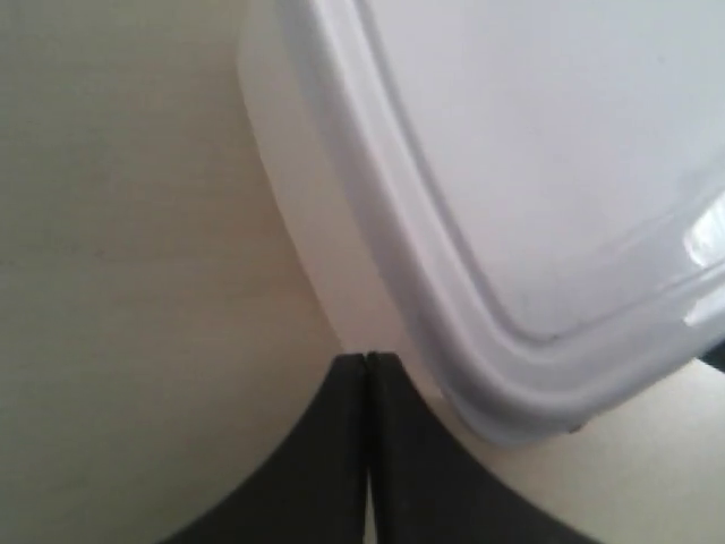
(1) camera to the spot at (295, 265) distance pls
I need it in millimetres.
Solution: About 159mm.
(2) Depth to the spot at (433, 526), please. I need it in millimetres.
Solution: About 60mm.
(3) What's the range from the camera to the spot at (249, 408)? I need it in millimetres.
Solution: About 146mm.
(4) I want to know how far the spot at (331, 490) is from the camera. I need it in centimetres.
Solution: About 6.9cm.
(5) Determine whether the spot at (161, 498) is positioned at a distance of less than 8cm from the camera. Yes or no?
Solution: No.
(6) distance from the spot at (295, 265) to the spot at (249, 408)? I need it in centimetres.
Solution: About 4.0cm.
